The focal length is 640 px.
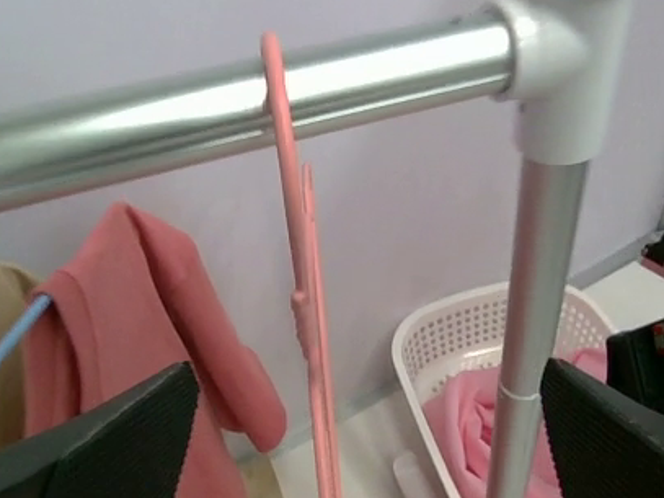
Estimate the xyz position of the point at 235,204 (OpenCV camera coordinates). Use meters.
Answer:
(-0.075, -0.034, 0.505)

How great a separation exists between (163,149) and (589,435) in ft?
0.339

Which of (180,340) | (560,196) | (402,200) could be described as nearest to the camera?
(560,196)

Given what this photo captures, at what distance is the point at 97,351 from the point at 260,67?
0.698 ft

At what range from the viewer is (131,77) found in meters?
0.411

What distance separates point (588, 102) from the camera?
167 millimetres

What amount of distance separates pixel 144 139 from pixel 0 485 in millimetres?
78

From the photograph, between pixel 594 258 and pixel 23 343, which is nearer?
pixel 23 343

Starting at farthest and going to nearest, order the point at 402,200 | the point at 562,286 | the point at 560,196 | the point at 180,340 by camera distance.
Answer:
the point at 402,200 > the point at 180,340 > the point at 562,286 > the point at 560,196

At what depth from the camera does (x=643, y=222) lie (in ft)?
2.924

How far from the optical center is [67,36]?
14.94 inches

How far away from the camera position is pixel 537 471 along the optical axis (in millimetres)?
568

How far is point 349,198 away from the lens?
56.4cm

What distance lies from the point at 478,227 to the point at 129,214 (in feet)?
1.357

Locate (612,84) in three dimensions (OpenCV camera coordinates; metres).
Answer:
(0.074, -0.044, 0.168)

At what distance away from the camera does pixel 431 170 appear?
0.598 m

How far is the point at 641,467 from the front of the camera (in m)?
0.091

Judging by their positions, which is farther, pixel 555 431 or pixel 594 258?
pixel 594 258

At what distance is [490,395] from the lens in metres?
0.623

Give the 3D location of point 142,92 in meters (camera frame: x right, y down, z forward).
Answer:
(-0.040, -0.033, 0.140)

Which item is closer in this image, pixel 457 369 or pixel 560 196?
pixel 560 196

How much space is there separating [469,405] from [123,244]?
0.384 m

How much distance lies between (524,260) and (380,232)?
0.398 m
